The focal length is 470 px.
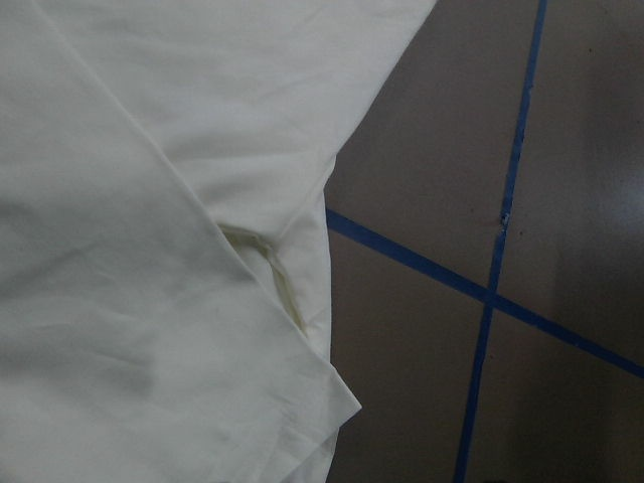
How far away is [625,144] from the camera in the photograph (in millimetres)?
450

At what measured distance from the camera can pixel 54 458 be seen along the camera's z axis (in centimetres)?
17.1

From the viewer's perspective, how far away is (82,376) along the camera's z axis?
17.9 cm

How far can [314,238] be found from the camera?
0.230m

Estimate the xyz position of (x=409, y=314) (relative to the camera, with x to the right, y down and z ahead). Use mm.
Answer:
(52, 42, 279)

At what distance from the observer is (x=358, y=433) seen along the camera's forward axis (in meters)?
0.252

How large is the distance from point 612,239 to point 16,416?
0.454 m

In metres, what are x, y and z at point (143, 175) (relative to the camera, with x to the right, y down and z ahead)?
(-0.073, -0.028, 0.190)

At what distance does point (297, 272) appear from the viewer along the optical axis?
226 mm

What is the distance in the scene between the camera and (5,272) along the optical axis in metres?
0.169

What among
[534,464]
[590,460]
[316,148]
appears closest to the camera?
[316,148]

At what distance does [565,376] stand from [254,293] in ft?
0.900

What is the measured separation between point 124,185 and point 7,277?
0.053m

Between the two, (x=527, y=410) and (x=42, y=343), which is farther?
(x=527, y=410)

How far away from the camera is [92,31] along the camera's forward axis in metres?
0.192

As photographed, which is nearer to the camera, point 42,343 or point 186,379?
point 42,343

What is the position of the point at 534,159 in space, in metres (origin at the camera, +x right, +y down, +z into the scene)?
(0.166, -0.066, 0.365)

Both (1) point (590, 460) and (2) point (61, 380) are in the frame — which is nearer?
(2) point (61, 380)

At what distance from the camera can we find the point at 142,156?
192mm

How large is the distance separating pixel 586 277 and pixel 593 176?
91 millimetres

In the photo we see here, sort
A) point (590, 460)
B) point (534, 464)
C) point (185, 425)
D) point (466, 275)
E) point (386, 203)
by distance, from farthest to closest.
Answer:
point (590, 460) → point (534, 464) → point (466, 275) → point (386, 203) → point (185, 425)

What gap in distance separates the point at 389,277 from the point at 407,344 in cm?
4.1
